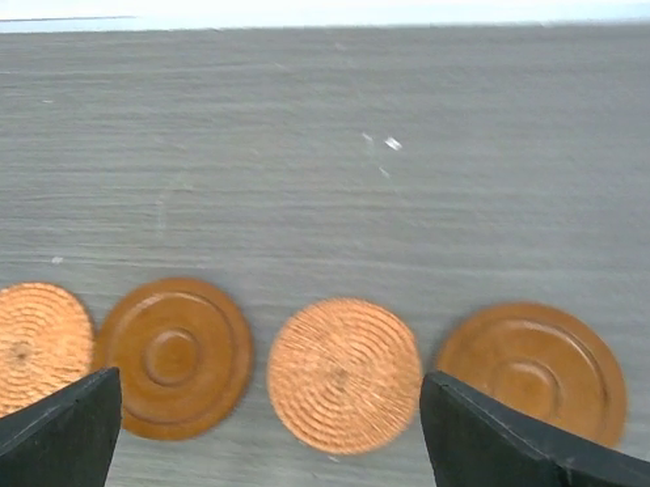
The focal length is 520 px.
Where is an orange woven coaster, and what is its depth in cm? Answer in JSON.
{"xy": [345, 372], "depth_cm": 32.4}
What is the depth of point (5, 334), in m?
0.365
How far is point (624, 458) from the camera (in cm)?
8.3
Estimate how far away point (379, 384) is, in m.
0.319
